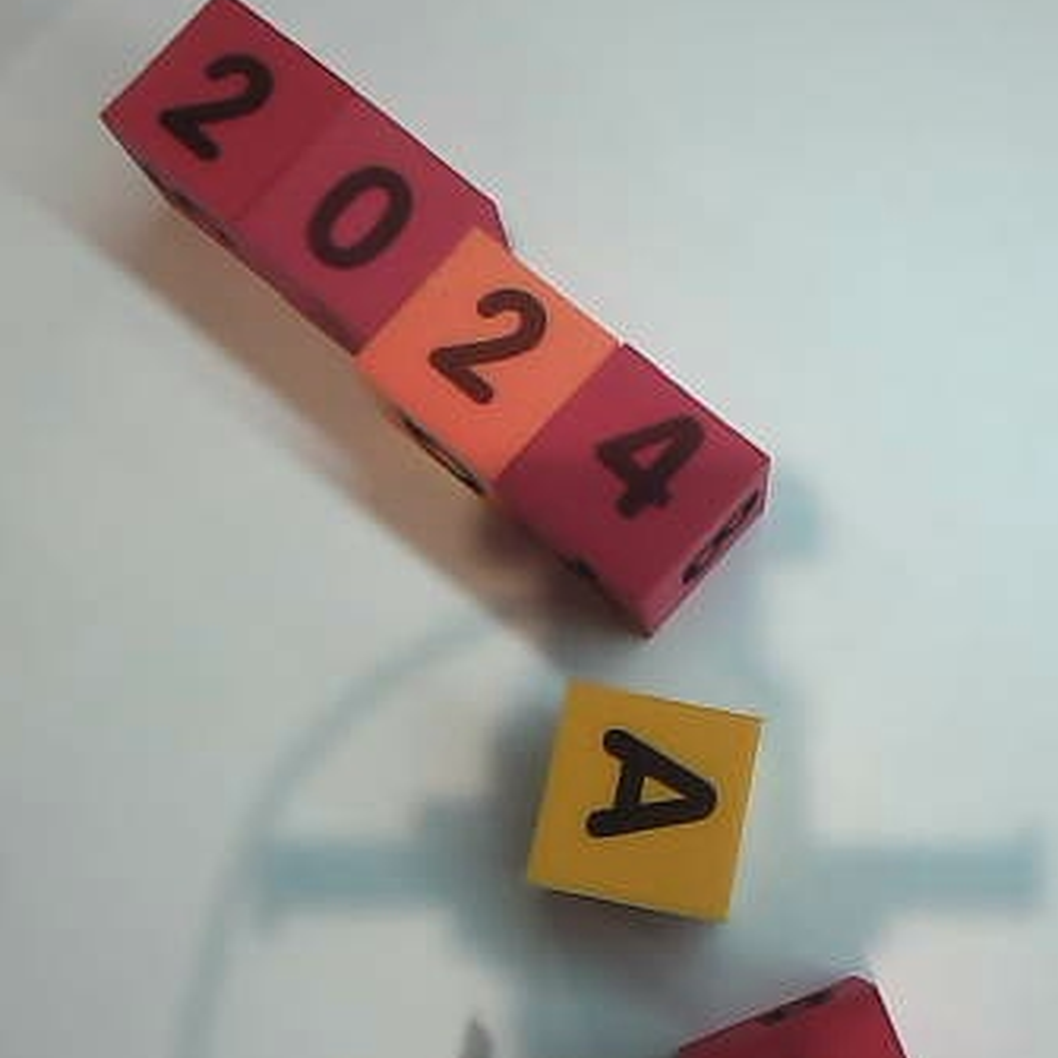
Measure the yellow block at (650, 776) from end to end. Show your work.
Physical span ~ 4.9 cm
Endpoints: (625, 900), (667, 699)
Span in the image = sqrt((667 - 625)**2 + (900 - 699)**2) = 205 px
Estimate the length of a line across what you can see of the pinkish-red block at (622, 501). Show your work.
Physical span ~ 5.2 cm
Endpoints: (571, 561), (704, 409)
Span in the image = sqrt((704 - 571)**2 + (561 - 409)**2) = 202 px
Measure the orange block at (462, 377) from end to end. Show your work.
Physical span ~ 5.1 cm
Endpoints: (414, 431), (545, 286)
Span in the image = sqrt((545 - 414)**2 + (431 - 286)**2) = 195 px
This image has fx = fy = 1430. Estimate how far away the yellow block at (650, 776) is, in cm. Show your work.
Distance from the camera = focal length * physical span / span in the image = 1430 * 4.9 / 205 = 34.2 cm
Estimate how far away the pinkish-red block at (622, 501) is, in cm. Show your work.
Distance from the camera = focal length * physical span / span in the image = 1430 * 5.2 / 202 = 36.8 cm
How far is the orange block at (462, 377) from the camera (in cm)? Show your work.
Distance from the camera = focal length * physical span / span in the image = 1430 * 5.1 / 195 = 37.4 cm
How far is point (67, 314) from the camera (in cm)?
43.5
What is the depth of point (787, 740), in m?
0.40
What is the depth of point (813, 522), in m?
0.41
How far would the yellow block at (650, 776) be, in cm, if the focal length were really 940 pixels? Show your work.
Distance from the camera = focal length * physical span / span in the image = 940 * 4.9 / 205 = 22.5 cm
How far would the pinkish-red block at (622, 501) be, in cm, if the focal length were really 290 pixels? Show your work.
Distance from the camera = focal length * physical span / span in the image = 290 * 5.2 / 202 = 7.5 cm
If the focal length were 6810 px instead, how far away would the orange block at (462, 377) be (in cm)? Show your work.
Distance from the camera = focal length * physical span / span in the image = 6810 * 5.1 / 195 = 178.1 cm
